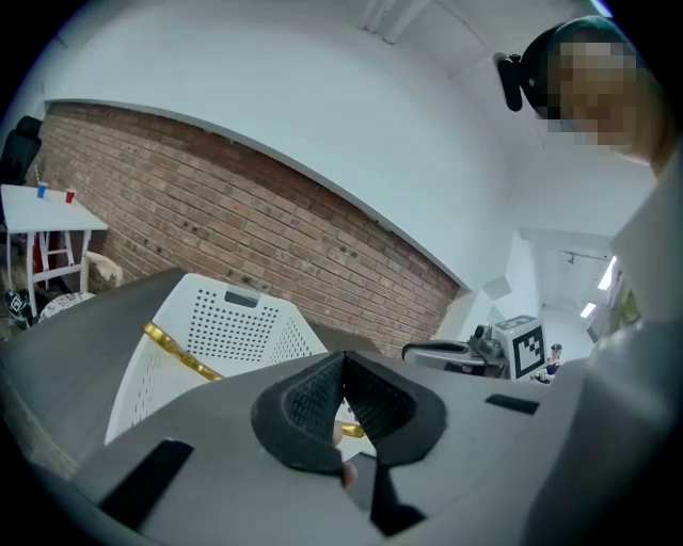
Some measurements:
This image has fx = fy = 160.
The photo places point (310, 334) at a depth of 0.312 meters.
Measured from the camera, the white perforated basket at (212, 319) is 0.296 meters away.
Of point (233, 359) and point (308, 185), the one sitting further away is point (308, 185).
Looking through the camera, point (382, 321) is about 1.046 meters away.
